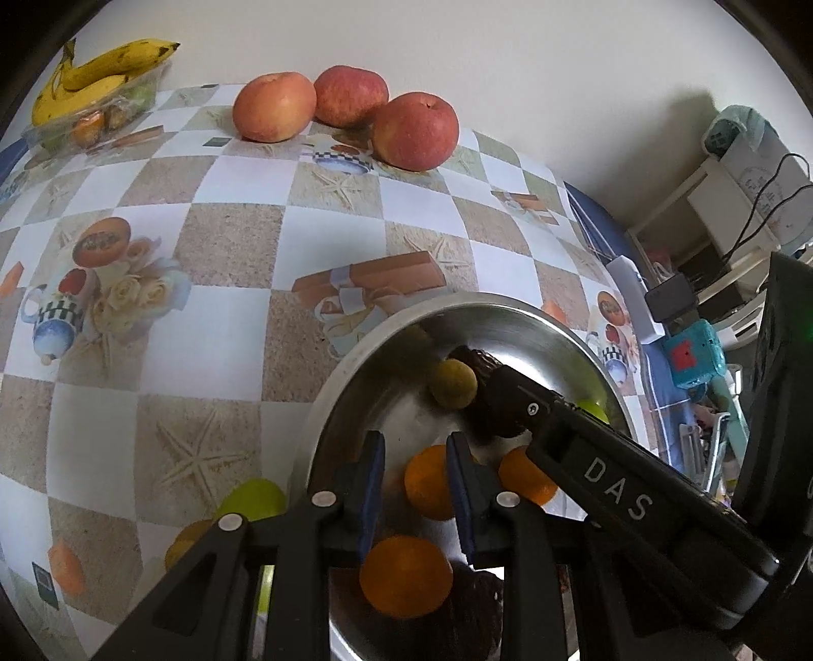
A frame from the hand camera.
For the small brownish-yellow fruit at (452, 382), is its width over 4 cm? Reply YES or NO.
NO
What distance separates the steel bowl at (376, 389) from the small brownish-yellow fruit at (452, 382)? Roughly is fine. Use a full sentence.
The direct distance between the steel bowl at (376, 389) and the small brownish-yellow fruit at (452, 382) works out to 4 cm.
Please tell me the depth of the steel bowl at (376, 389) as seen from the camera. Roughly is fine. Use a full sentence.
Measured from the camera, the steel bowl at (376, 389) is 14 cm away.
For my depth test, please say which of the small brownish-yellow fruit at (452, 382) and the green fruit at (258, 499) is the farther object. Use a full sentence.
Between the green fruit at (258, 499) and the small brownish-yellow fruit at (452, 382), the one that lies farther from the camera is the small brownish-yellow fruit.
